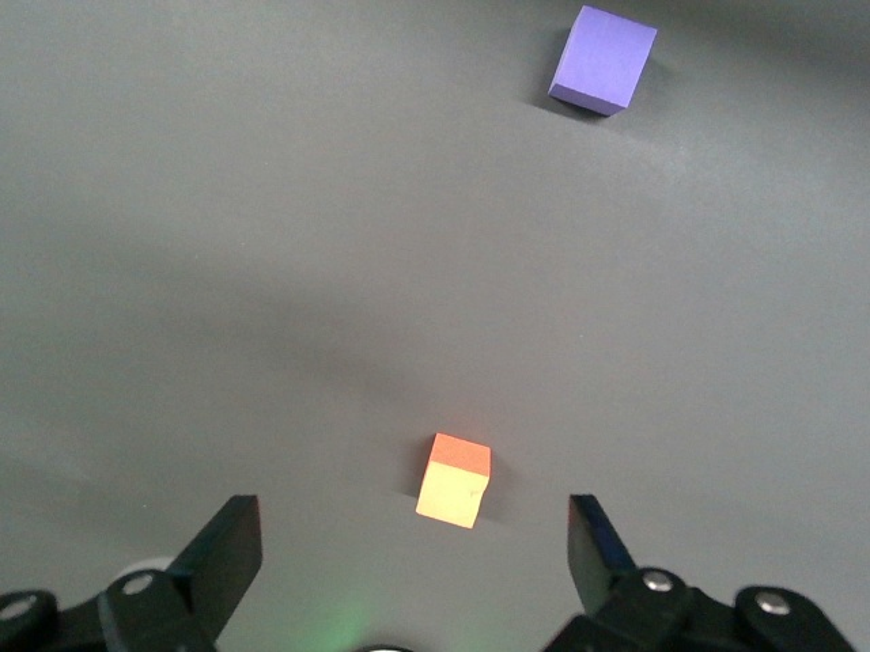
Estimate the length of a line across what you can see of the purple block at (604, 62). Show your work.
True size ≈ 6.4 cm
Edge pixels: (564, 48), (641, 76)
Size in pixels = √((641 - 564)² + (76 - 48)²) = 82 px
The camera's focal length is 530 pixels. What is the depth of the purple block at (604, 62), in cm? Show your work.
Distance = focal length · true size / size in pixels = 530 · 6.4 / 82 = 41.4 cm
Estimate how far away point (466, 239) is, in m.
0.513
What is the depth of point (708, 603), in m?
0.106
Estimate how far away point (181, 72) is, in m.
0.498
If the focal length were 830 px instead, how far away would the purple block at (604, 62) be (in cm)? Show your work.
Distance = focal length · true size / size in pixels = 830 · 6.4 / 82 = 64.8 cm
